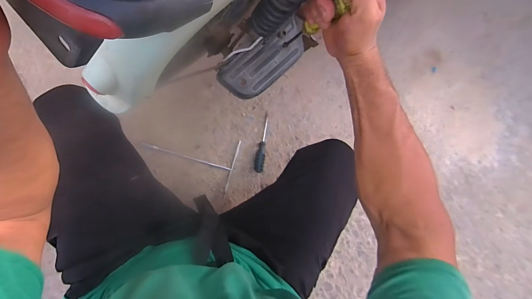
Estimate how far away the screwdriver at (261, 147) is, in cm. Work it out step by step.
Edge pixels: (266, 113), (257, 173)
Real size across the line of sight ≈ 18.8 cm
Apparent size = √((266 − 257)² + (173 − 113)²) = 61 px
Focal length ≈ 260 px
Depth = focal length × real size ÷ apparent size = 260 × 18.8 ÷ 61 = 80.1 cm
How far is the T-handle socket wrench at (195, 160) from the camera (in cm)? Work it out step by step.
Edge pixels: (140, 142), (225, 194)
Real size across the line of sight ≈ 30.4 cm
Apparent size = √((225 − 140)² + (194 − 142)²) = 100 px
Depth = focal length × real size ÷ apparent size = 260 × 30.4 ÷ 100 = 79.0 cm
